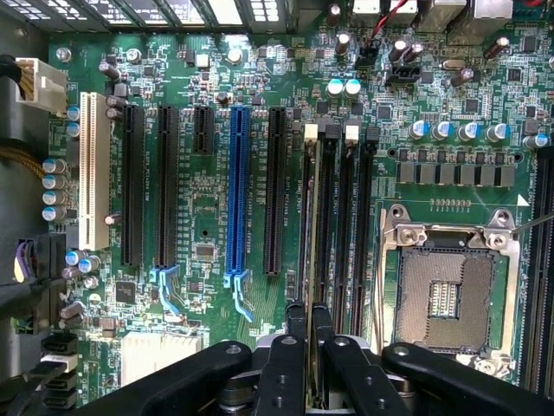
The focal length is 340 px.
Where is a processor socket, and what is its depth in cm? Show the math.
Position in the image: (449, 300)
Edges: (397, 295), (488, 303)
Size in the image = √((488 - 397)² + (303 - 295)²) = 91 px
Actual size ≈ 4.9 cm
Distance from the camera = focal length · actual size / size in the image = 340 · 4.9 / 91 = 18.3 cm
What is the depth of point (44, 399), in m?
0.201
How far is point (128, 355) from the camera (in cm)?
19.4
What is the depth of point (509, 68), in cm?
17.9
